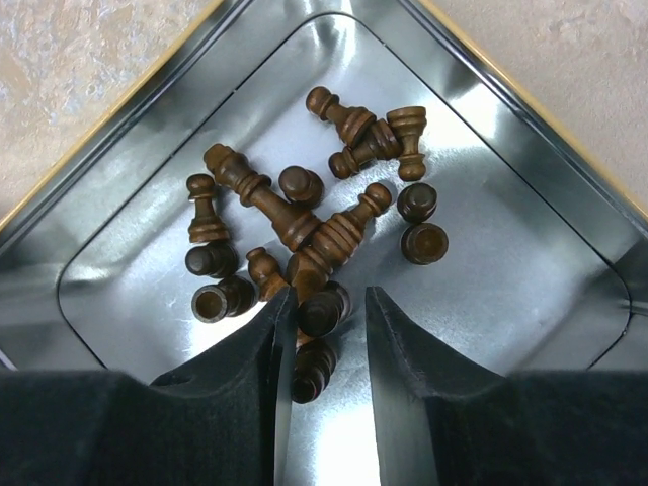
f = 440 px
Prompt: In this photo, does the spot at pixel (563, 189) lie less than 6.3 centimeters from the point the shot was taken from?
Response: no

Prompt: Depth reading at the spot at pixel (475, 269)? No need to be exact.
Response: 17 centimeters

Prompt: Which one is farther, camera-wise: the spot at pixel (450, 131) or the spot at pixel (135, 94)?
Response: the spot at pixel (450, 131)

